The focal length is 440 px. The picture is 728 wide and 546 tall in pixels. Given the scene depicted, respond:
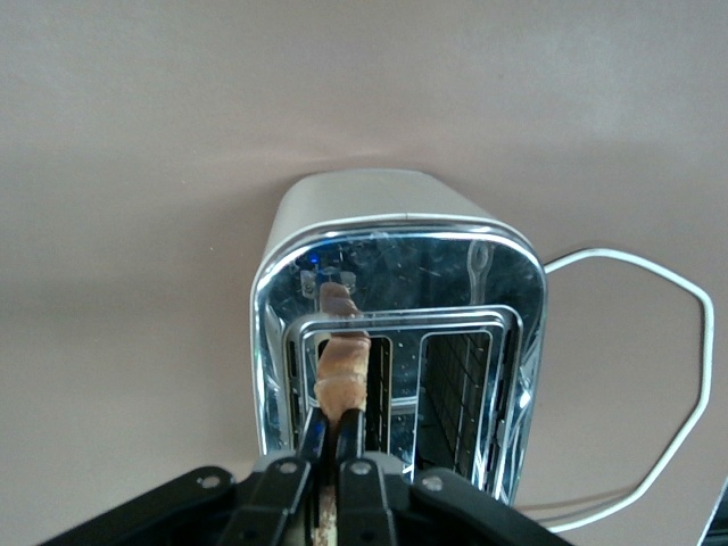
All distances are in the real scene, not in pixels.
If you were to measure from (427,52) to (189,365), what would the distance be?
341 mm

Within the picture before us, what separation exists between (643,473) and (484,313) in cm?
48.3

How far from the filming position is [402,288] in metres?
0.207

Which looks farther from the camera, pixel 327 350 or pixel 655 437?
pixel 655 437

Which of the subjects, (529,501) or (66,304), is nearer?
(66,304)

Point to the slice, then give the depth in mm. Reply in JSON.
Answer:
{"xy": [340, 363], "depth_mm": 158}

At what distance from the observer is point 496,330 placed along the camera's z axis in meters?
0.224

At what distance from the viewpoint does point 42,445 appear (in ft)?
1.385

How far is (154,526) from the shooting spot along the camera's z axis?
0.094 m

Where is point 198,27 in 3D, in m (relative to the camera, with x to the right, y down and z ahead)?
(-0.121, -0.177, 0.313)

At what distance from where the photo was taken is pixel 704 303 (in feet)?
1.478

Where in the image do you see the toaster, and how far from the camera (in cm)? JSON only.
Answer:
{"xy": [375, 205], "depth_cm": 22.8}

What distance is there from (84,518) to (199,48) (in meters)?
0.479

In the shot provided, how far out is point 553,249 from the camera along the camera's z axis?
0.411 meters

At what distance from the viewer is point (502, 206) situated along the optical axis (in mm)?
390

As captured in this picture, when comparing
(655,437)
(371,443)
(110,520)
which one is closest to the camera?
(110,520)

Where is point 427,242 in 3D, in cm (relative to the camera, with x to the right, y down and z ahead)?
(2.8, -1.5, 20.2)

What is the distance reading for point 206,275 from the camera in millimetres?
380

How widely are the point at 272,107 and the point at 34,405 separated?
0.351 meters
